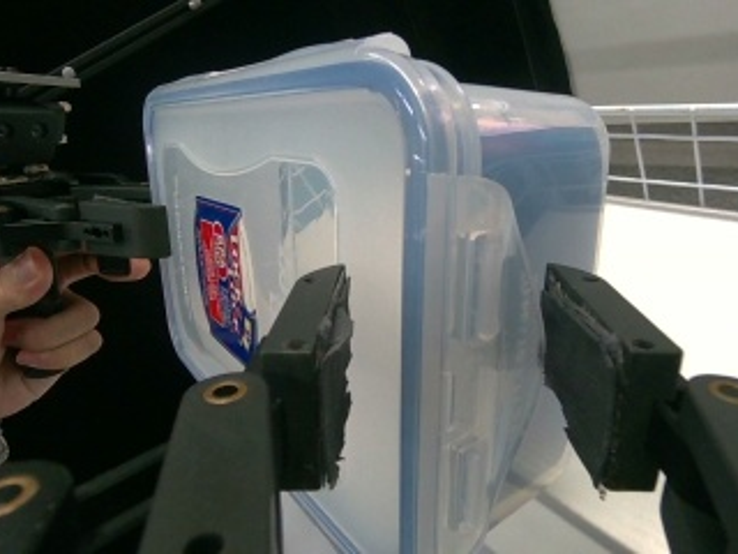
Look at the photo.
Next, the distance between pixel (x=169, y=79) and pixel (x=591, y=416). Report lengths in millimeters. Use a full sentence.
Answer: The segment joining pixel (x=169, y=79) and pixel (x=591, y=416) has a length of 1167 mm.
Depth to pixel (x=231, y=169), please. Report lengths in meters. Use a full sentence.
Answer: The depth of pixel (x=231, y=169) is 0.189 m.
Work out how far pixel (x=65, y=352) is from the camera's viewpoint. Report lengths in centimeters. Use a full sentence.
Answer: The camera sees pixel (x=65, y=352) at a depth of 29.0 cm.
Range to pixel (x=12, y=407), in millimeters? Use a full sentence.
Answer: Looking through the camera, pixel (x=12, y=407) is about 302 mm away.
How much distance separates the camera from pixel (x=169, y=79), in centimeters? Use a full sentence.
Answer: Pixel (x=169, y=79) appears at a camera distance of 106.5 cm.
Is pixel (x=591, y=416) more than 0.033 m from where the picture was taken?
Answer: yes
